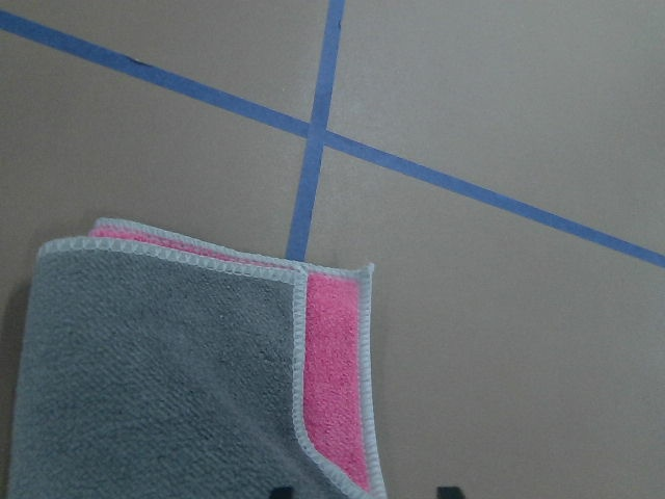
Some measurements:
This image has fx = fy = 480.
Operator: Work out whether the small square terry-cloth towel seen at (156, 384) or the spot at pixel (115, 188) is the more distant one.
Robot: The spot at pixel (115, 188), by depth.
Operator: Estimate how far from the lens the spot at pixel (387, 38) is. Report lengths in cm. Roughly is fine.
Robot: Maybe 31 centimetres.
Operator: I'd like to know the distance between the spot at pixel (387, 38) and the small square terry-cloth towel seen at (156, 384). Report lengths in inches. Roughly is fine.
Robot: Looks like 10 inches.
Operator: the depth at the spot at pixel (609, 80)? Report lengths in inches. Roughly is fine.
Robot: Its depth is about 16 inches.
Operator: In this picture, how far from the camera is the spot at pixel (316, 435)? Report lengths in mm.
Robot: 210 millimetres from the camera.
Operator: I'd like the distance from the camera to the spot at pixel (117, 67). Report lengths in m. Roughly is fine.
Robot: I'd say 0.24 metres.
